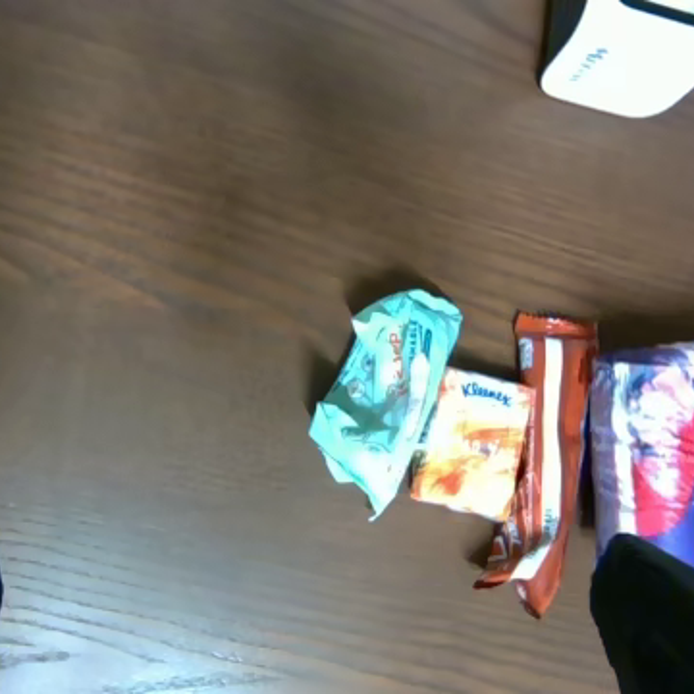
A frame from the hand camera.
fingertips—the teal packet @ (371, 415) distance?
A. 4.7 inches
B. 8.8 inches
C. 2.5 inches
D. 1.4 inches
B
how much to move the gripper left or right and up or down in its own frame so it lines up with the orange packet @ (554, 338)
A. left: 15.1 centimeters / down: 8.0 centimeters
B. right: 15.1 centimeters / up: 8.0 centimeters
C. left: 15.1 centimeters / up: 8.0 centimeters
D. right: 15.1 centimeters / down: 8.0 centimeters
D
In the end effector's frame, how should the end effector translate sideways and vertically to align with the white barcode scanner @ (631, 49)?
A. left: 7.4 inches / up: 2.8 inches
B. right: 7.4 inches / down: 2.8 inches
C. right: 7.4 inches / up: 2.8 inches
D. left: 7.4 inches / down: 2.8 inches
C
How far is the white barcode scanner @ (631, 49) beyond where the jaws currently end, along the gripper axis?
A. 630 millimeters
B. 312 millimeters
B
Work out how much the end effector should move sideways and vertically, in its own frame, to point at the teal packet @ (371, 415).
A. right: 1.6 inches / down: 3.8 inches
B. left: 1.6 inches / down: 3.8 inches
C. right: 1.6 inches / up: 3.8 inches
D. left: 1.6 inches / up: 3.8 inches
A
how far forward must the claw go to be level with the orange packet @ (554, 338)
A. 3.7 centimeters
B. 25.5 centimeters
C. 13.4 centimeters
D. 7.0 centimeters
B
